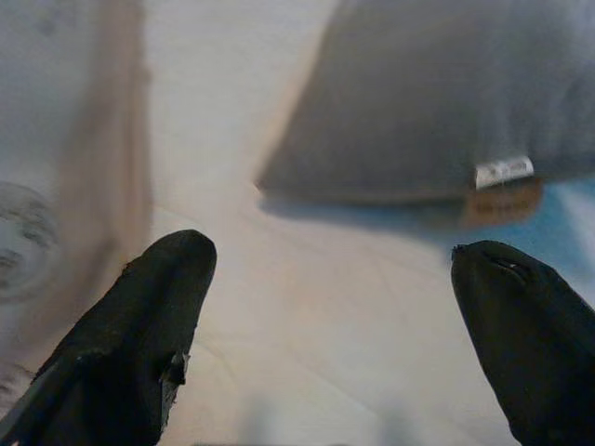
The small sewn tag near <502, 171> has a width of 0.6 inches.
